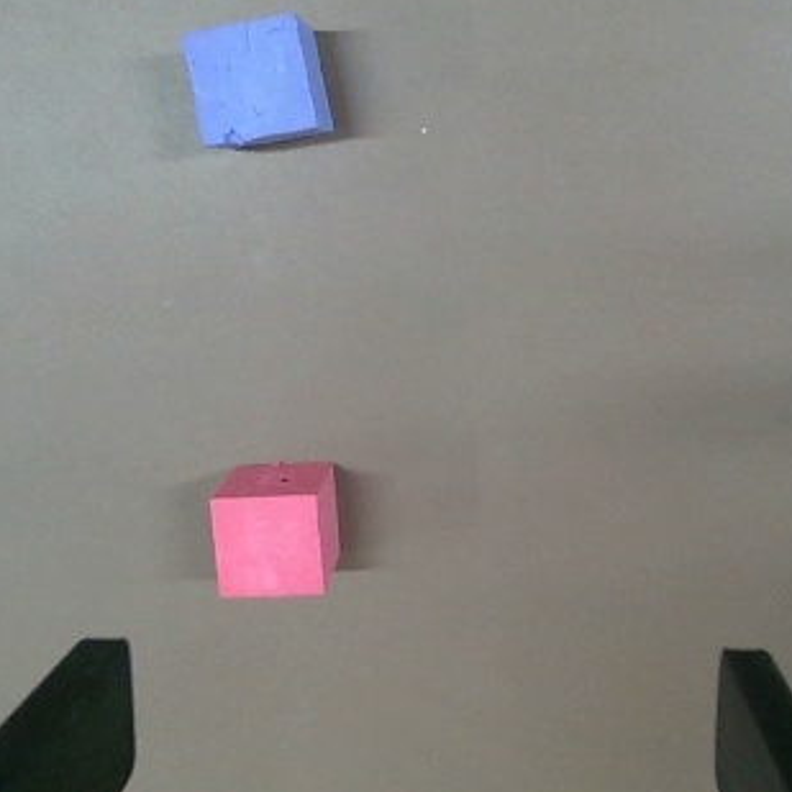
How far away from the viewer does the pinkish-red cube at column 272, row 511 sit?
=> approx. 549 mm
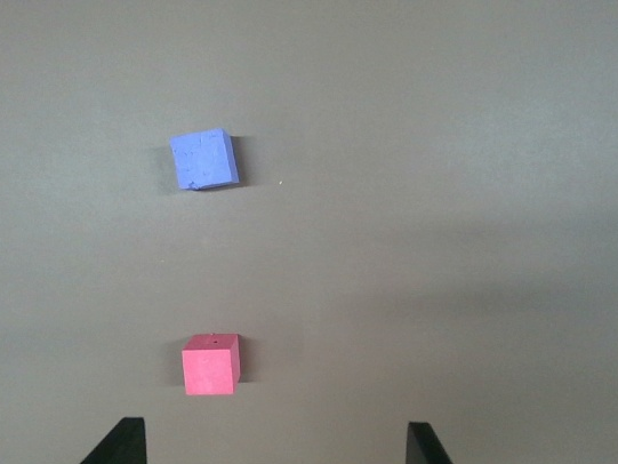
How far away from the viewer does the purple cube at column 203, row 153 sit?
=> approx. 495 mm
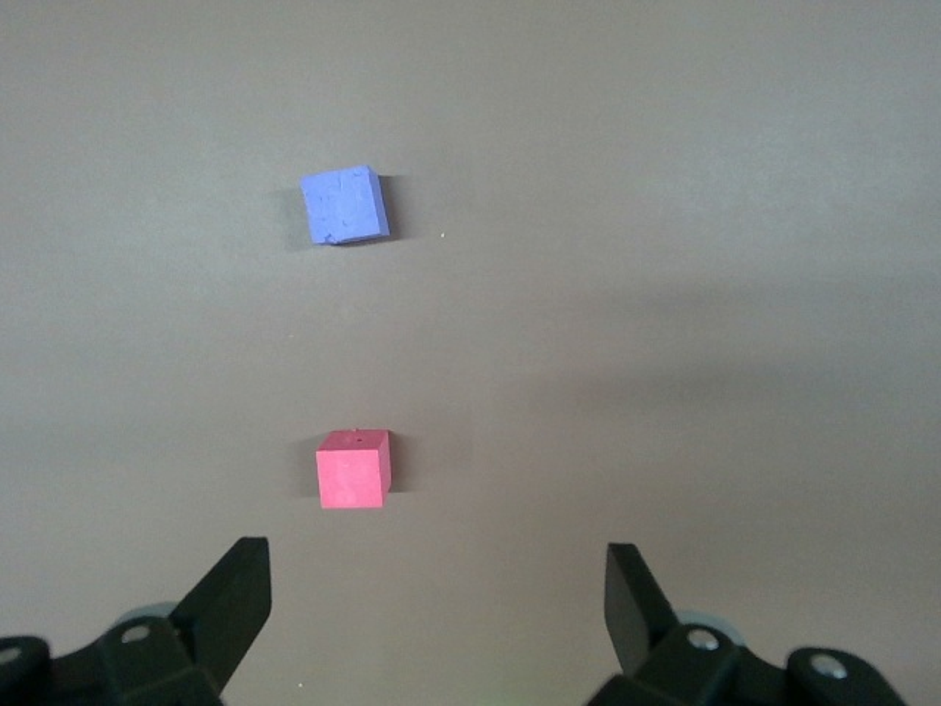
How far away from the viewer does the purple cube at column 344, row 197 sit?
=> approx. 495 mm
